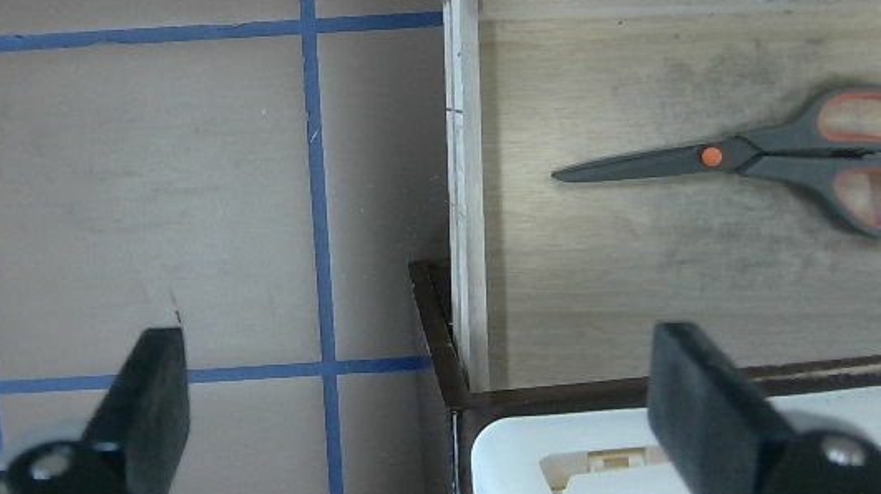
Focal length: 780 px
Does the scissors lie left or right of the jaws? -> Right
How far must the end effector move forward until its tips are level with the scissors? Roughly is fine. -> 247 millimeters
